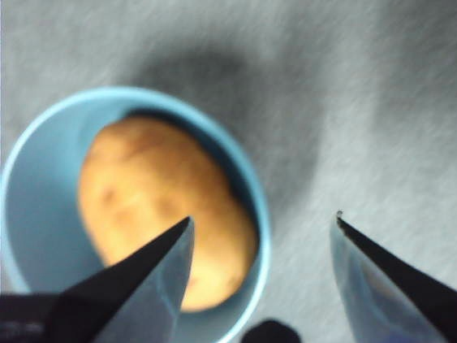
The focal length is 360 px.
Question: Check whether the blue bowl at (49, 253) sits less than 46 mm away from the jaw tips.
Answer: No

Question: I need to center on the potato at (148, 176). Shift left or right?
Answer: left

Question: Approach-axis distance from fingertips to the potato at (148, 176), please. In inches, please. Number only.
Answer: 0.9

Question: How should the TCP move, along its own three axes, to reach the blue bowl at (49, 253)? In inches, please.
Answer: 4.1 to the left / 1.4 down / 1.3 forward

